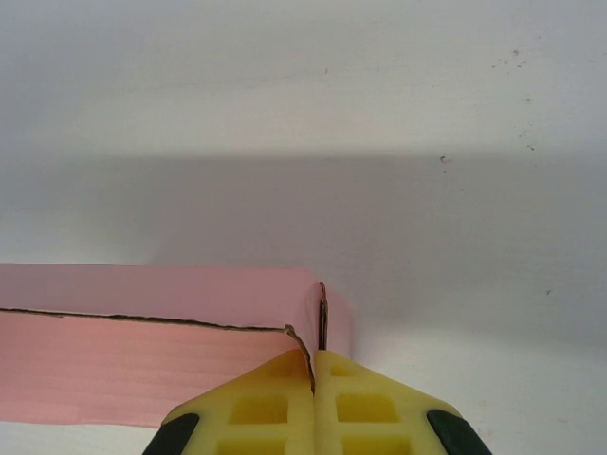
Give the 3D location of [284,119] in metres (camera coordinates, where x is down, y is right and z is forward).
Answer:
(-0.068, -0.014, 0.234)

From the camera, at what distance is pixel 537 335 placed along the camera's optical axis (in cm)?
16.5

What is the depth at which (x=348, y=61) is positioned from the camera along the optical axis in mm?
231

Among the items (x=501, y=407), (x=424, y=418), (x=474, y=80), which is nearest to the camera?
(x=424, y=418)

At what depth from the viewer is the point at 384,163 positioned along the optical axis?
0.207 m

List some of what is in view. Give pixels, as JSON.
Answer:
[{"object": "paper box", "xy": [142, 355]}]

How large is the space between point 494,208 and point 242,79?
17.9cm

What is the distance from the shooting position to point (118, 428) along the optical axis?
0.701 ft

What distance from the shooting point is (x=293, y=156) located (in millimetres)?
225

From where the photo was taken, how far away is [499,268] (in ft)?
0.579

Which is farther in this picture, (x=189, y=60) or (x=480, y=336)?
(x=189, y=60)

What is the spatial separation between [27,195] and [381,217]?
275 millimetres

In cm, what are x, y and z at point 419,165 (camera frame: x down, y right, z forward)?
(-3.4, 6.2, 20.1)

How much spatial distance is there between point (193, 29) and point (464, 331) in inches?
10.87

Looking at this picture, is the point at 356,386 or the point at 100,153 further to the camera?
the point at 100,153

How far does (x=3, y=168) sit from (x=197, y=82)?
0.188 m

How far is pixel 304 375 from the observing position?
78mm

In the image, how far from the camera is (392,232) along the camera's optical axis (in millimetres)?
196
